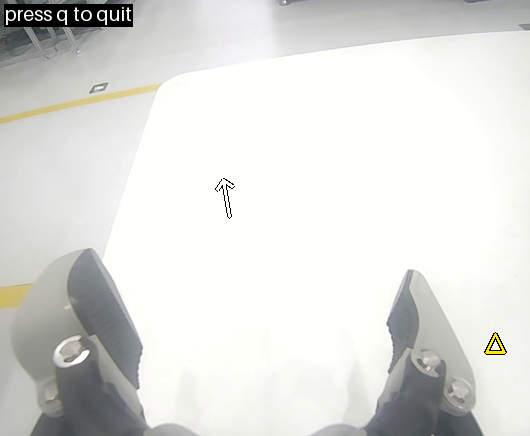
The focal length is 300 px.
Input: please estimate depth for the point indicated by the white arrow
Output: around 351 millimetres
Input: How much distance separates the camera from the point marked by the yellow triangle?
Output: around 193 millimetres
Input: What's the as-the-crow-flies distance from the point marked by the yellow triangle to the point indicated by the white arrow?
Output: around 292 millimetres
